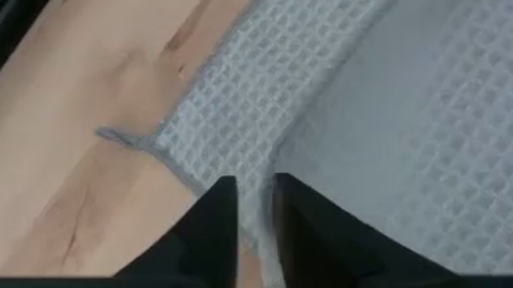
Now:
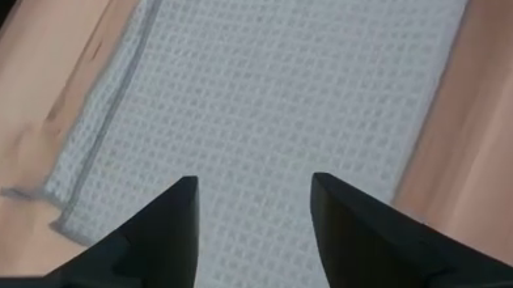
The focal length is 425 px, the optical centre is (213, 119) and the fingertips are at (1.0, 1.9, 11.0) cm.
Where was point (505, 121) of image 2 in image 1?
out of view
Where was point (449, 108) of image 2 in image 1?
out of view
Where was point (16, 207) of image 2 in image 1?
[115, 152]
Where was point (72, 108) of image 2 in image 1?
[207, 39]
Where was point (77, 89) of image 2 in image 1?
[217, 16]
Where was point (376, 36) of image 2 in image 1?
out of view
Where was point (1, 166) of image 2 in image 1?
[99, 96]
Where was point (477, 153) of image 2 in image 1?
out of view
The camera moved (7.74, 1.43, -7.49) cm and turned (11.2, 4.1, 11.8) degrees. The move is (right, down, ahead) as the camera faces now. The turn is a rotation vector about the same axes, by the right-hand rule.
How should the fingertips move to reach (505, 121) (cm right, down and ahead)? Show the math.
In image 1: out of view, so can't triangulate
Estimated depth ~ 20.7 cm
Right of the camera ~ 14.4 cm
Down from the camera ~ 0.1 cm
Offset = (right, down, depth) - fingertips = (14.4, 0.1, 20.7) - (1.0, 1.9, 11.0) = (13.4, -1.8, 9.7) cm
Between the fingers? no
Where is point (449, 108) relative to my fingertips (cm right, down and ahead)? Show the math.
In image 1: out of view, so can't triangulate
Estimated depth ~ 21.7 cm
Right of the camera ~ 12.2 cm
Down from the camera ~ -0.6 cm
Offset = (right, down, depth) - fingertips = (12.2, -0.6, 21.7) - (1.0, 1.9, 11.0) = (11.2, -2.5, 10.7) cm
Between the fingers? no
